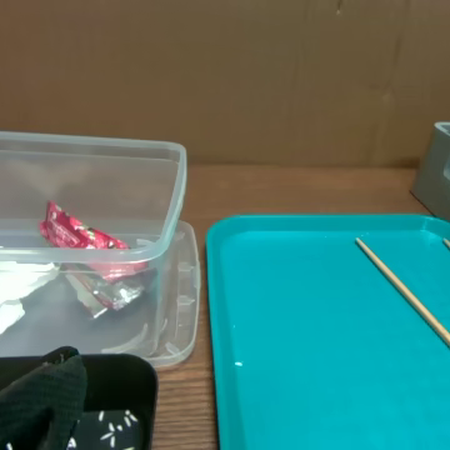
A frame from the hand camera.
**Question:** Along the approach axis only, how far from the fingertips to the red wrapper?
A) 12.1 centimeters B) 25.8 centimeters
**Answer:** B

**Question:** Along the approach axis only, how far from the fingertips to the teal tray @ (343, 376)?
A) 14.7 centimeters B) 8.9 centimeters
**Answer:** A

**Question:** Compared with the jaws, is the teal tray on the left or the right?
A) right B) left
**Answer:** A

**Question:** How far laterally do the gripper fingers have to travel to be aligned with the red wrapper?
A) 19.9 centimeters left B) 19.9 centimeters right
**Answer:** A

